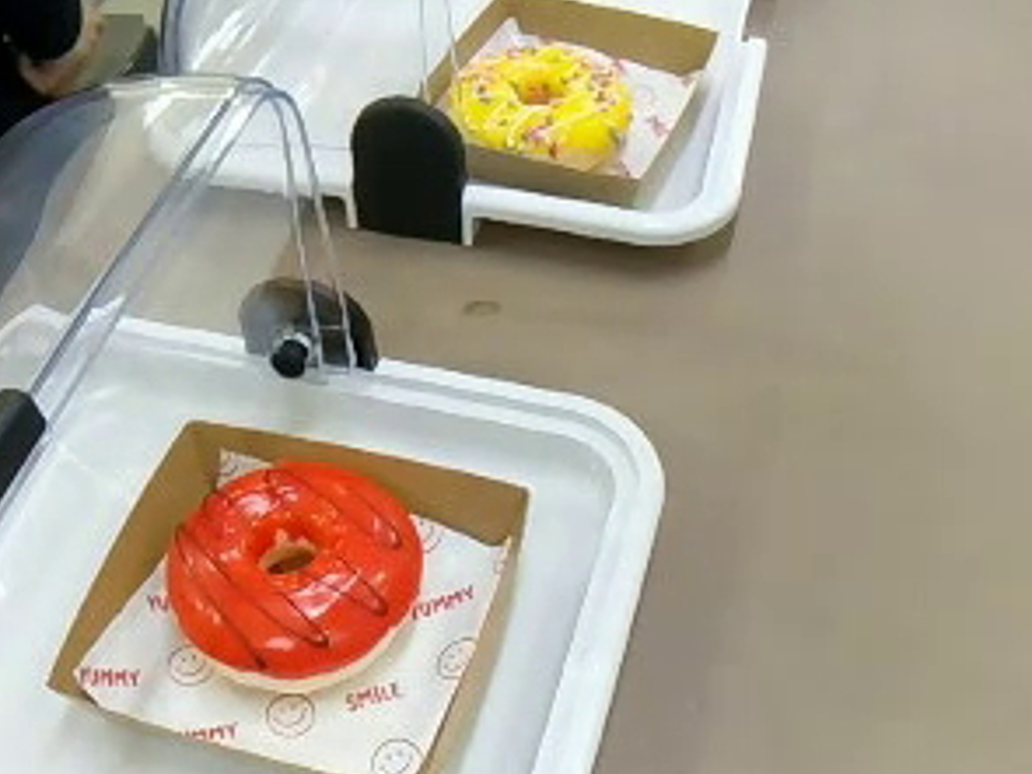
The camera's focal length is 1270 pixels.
the red-glazed donut at (x=292, y=569) width, estimated (m)	0.09
the red-glazed donut at (x=292, y=569) depth value (m)	0.46
